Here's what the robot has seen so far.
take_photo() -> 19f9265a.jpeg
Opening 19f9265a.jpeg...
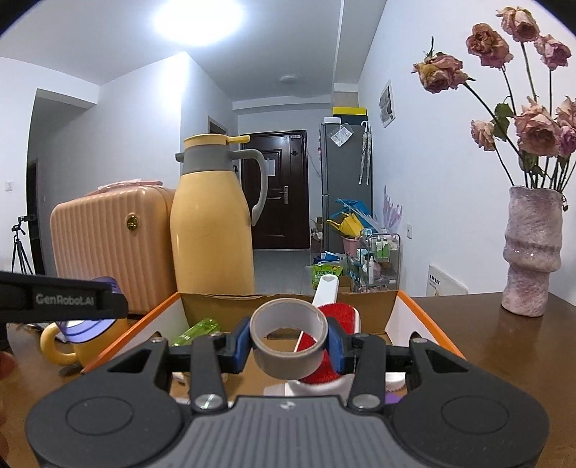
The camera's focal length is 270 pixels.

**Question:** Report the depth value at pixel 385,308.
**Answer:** About 14.3 inches

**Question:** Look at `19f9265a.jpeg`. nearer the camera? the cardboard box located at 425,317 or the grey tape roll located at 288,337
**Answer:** The cardboard box

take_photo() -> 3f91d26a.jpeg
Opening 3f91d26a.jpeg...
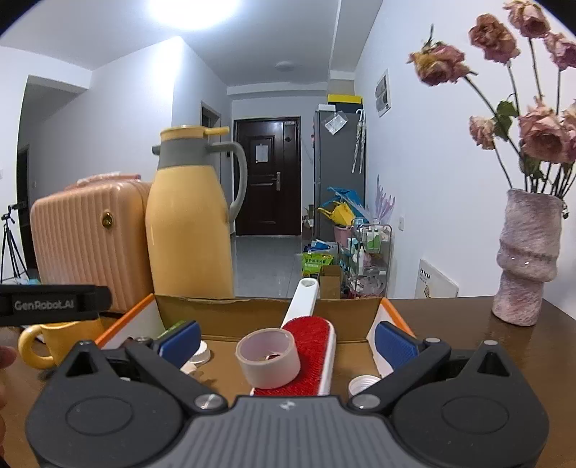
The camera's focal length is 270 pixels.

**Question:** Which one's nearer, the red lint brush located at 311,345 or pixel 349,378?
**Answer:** The red lint brush located at 311,345

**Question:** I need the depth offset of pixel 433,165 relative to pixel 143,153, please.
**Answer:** About -47.7 inches

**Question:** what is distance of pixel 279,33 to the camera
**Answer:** About 86.8 inches

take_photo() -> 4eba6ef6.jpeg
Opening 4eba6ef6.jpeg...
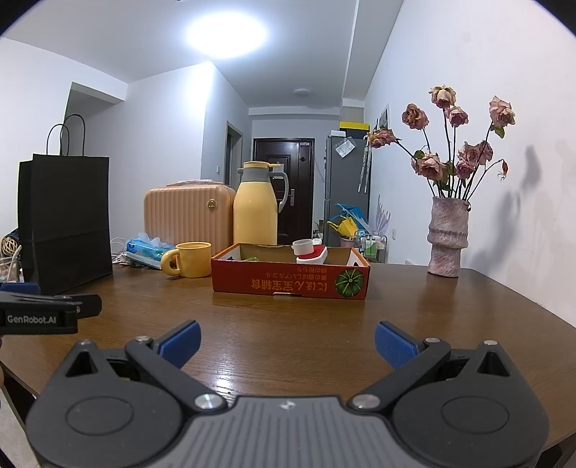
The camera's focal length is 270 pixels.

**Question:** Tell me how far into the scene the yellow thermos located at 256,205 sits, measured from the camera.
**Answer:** About 30.3 inches

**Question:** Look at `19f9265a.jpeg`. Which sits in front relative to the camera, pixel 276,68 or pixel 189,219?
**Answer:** Pixel 189,219

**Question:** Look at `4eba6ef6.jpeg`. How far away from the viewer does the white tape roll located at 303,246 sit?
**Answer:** About 22.6 inches

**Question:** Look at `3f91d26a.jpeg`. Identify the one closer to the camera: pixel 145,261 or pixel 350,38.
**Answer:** Pixel 145,261

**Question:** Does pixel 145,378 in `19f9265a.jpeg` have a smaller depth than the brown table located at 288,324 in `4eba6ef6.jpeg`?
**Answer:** Yep

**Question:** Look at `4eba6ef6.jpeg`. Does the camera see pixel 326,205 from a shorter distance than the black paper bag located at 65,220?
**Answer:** Nope

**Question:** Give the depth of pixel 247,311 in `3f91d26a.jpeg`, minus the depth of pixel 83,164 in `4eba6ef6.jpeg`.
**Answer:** -5.4 inches

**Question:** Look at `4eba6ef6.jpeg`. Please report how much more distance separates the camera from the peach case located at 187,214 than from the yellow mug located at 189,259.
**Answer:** About 5.7 inches

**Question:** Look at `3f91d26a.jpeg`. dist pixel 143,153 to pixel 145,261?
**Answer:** About 102.3 inches

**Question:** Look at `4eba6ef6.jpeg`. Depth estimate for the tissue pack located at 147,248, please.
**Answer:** About 27.1 inches

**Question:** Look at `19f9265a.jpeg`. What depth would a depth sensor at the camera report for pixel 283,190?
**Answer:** About 177.3 inches

